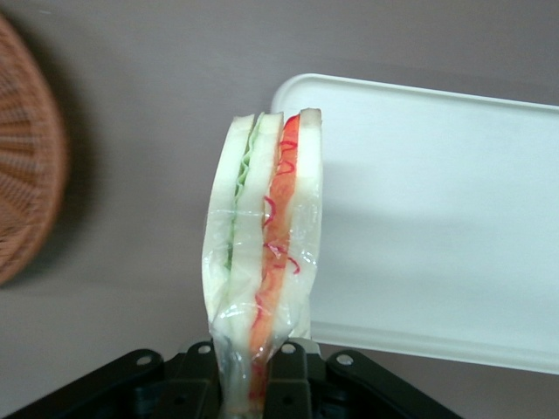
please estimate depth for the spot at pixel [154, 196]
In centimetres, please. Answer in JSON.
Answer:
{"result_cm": 34.4}
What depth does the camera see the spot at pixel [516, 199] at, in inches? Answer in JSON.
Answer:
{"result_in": 12.9}
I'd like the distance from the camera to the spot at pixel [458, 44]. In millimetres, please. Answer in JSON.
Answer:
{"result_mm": 304}
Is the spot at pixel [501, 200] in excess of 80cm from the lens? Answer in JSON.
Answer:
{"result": false}
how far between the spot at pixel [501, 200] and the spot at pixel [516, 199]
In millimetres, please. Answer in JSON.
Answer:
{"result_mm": 14}
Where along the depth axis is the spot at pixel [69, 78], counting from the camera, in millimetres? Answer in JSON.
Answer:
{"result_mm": 322}
